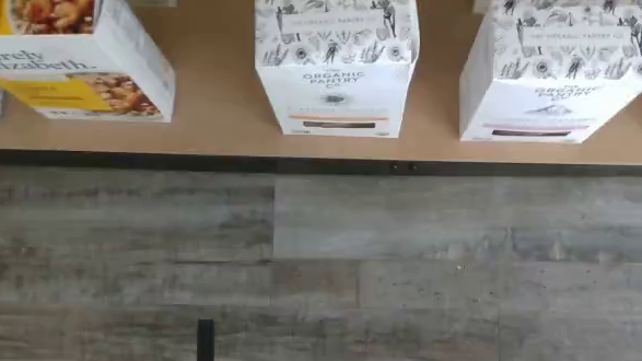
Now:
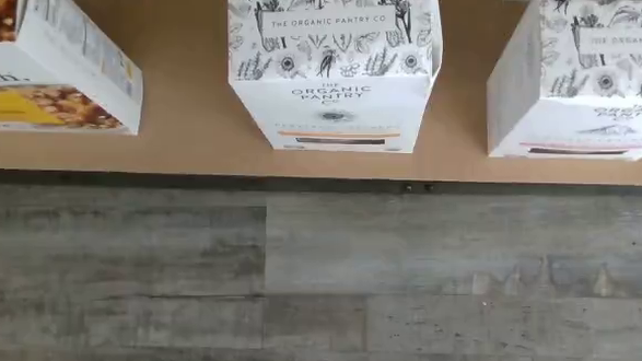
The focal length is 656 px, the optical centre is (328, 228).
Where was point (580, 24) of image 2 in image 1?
[523, 24]
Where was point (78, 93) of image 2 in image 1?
[130, 81]
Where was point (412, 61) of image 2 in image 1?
[396, 52]
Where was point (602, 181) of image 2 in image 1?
[552, 160]
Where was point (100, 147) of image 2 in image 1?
[138, 132]
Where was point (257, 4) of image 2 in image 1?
[278, 8]
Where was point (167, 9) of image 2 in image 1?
[195, 19]
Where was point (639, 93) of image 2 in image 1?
[567, 75]
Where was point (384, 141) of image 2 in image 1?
[375, 125]
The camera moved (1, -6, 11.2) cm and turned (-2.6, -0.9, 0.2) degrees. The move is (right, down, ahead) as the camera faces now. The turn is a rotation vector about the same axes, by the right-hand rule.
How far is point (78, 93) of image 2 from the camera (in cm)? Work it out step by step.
In image 1: (130, 81)
Lens distortion: small
Corrected for the turn = (130, 81) rotated by (2.6, 0.9, -0.2) degrees = (138, 51)
Parallax in x = 138 - 78 = 60 px
Pixels from centre = 138 - 328 = -190 px
Depth = (focal length * move right - pixels from centre * move ahead) / parallax = (656 * 1 - (-190) * 11.2) / 60 = (656 - (-2128)) / 60 = 2784 / 60 = 46.4 cm
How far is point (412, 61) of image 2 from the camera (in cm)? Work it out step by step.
In image 1: (396, 52)
Lens distortion: small
Corrected for the turn = (396, 52) rotated by (2.6, 0.9, -0.2) degrees = (407, 19)
Parallax in y = 19 - 61 = -42 px
Pixels from centre = 19 - 228 = -209 px
Depth = (focal length * move down - pixels from centre * move ahead) / parallax = (656 * (-6) - (-209) * 11.2) / (-42) = (-3936 - (-2340.8)) / (-42) = -1595.2 / (-42) = 38.0 cm
